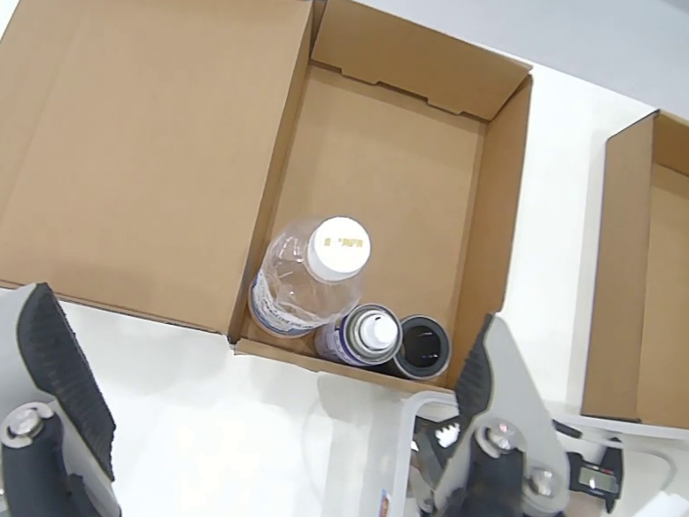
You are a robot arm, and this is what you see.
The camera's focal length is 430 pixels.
Horizontally in the photo, is the path from the white cap @ (337, 244) to the box @ (164, 104) to the right or to the left?
a: left
b: right
Answer: a
Is the white cap @ (337, 244) too wide to fit between the fingers when they open to 0.58 inches?
a: No
b: Yes
Answer: b
Is the box @ (164, 104) at a larger or smaller distance from the camera than the white cap @ (337, 244)? Select farther or closer.
a: closer
b: farther
Answer: b
To place the spray can @ (365, 338) at the white cap @ (337, 244), would a person move it down or up in the picture?
a: down
b: up
Answer: b
Compared with the box @ (164, 104), is the spray can @ (365, 338) further right or left in the photo?
a: left
b: right
Answer: b
Relative to the photo, should the box @ (164, 104) be pushed down or up so it arrives at the white cap @ (337, 244)?
a: down
b: up
Answer: a
